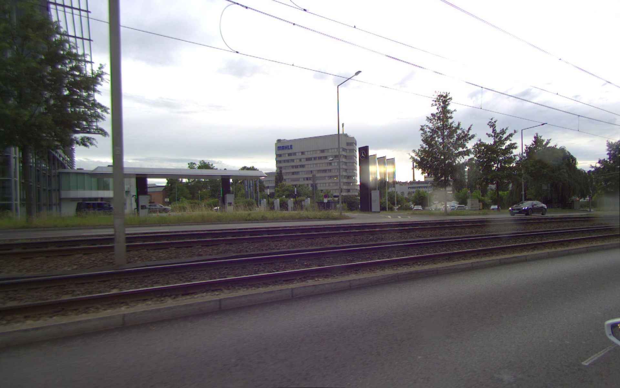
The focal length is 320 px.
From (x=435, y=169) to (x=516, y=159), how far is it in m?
12.8

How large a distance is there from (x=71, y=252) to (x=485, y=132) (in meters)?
45.9

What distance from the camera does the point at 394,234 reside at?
37.5 feet

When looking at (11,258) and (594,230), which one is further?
(594,230)

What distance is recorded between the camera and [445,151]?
34.2m

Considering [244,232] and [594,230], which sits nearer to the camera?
[244,232]

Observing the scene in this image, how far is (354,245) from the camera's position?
29.7ft

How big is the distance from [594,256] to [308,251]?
293 inches

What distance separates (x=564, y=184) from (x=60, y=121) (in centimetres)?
6296

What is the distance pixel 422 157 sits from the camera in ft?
118

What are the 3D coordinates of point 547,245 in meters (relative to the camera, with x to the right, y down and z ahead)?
(7.53, 1.50, 10.18)

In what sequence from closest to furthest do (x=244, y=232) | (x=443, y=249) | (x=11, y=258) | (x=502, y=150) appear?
(x=11, y=258) < (x=443, y=249) < (x=244, y=232) < (x=502, y=150)

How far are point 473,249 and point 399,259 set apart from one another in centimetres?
311

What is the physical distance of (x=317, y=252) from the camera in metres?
8.38

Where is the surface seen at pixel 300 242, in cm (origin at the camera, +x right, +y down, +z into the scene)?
(-36, 133, 952)

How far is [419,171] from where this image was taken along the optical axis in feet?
121

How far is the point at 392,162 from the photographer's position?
49.6 meters

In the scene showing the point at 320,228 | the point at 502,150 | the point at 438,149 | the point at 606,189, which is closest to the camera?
the point at 320,228

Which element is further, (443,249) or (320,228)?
(320,228)

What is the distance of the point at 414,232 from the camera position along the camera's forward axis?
39.2 feet

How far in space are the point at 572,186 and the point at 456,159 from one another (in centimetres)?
2763

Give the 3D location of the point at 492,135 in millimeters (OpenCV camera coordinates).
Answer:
(23481, -7590, 41456)

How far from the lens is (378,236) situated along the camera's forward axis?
1102 cm
